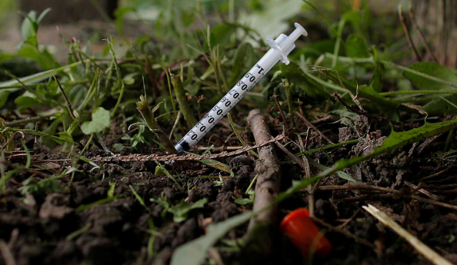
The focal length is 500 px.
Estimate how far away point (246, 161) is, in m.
0.310
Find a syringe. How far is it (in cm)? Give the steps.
Pixel: (243, 86)
Endpoints: (178, 151), (303, 27)
Span in pixels = sqrt((303 - 178)**2 + (151 - 27)**2) = 176 px
Physical span ~ 11.7 cm
Depth = focal length * physical span / span in pixels = 500 * 11.7 / 176 = 33.2 cm
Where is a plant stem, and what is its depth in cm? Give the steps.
Pixel: (154, 125)
Endpoints: (140, 96), (174, 153)
Span in pixels = sqrt((174 - 140)**2 + (153 - 96)**2) = 66 px
Physical span ~ 4.1 cm
Depth = focal length * physical span / span in pixels = 500 * 4.1 / 66 = 31.1 cm
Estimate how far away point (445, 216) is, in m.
0.271
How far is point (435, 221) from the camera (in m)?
0.269
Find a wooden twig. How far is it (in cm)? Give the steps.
Pixel: (263, 189)
Endpoints: (259, 111), (263, 258)
Span in pixels = sqrt((263 - 259)**2 + (258 - 111)**2) = 147 px
Physical span ~ 7.8 cm
Depth = focal length * physical span / span in pixels = 500 * 7.8 / 147 = 26.5 cm
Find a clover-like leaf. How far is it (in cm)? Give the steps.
Pixel: (96, 121)
Endpoints: (83, 133), (108, 111)
Span in pixels = sqrt((108 - 83)**2 + (133 - 111)**2) = 33 px
Physical span ~ 1.9 cm
Depth = focal length * physical span / span in pixels = 500 * 1.9 / 33 = 28.8 cm
